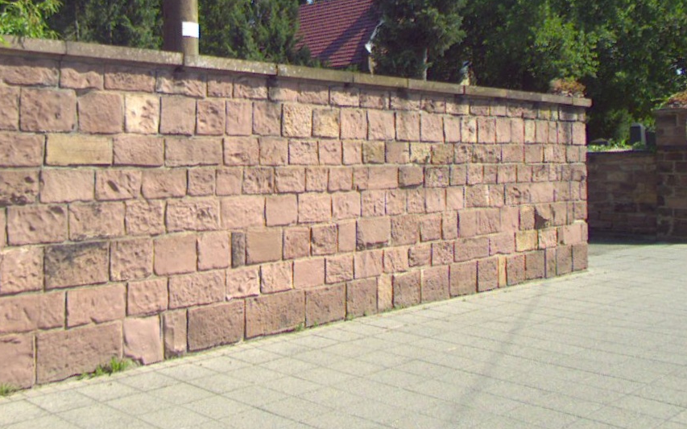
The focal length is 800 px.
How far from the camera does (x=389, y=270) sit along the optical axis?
7042 millimetres

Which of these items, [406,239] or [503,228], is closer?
[406,239]

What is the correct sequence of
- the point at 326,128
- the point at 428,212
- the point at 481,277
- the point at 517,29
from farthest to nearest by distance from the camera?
1. the point at 517,29
2. the point at 481,277
3. the point at 428,212
4. the point at 326,128

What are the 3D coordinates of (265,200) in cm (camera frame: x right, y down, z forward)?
(-58, -10, 586)

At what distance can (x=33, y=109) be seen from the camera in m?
4.33

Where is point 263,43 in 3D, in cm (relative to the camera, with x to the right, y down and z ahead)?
(-298, -614, 2963)

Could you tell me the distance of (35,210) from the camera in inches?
171

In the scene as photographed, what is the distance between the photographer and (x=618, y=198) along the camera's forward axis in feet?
49.1

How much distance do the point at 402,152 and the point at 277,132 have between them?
61.7 inches

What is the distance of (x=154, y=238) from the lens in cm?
504

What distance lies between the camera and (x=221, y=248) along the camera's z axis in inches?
216

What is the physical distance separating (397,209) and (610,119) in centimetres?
3272

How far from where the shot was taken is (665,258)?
11.7m

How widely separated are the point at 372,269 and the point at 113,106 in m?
2.87

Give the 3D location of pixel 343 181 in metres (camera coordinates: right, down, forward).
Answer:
(-0.02, -0.26, 6.53)

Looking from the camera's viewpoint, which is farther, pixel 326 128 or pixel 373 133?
pixel 373 133

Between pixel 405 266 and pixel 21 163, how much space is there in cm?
383

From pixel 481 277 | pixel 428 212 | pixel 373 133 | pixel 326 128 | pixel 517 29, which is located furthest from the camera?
pixel 517 29

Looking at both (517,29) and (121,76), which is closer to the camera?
(121,76)

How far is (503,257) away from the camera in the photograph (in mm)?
8559

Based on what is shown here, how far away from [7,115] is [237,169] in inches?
71.3

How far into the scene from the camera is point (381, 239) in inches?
272

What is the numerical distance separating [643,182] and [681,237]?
113cm
